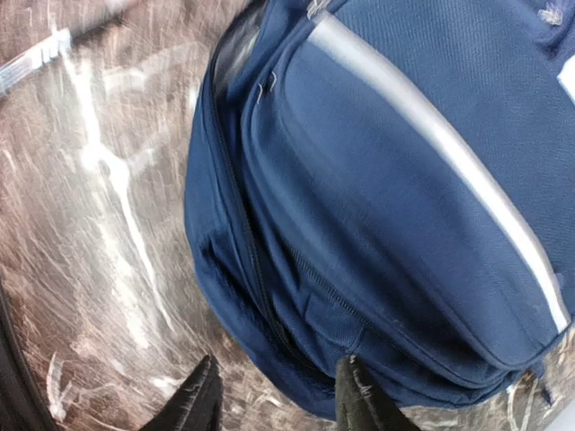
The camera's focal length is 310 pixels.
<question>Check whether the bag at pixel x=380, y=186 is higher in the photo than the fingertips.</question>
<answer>yes</answer>
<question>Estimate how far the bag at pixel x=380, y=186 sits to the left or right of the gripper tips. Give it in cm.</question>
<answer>right by 4.3 cm</answer>
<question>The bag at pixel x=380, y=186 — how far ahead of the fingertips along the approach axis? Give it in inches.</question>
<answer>2.3 in</answer>
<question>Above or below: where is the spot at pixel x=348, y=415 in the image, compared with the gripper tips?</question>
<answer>below</answer>
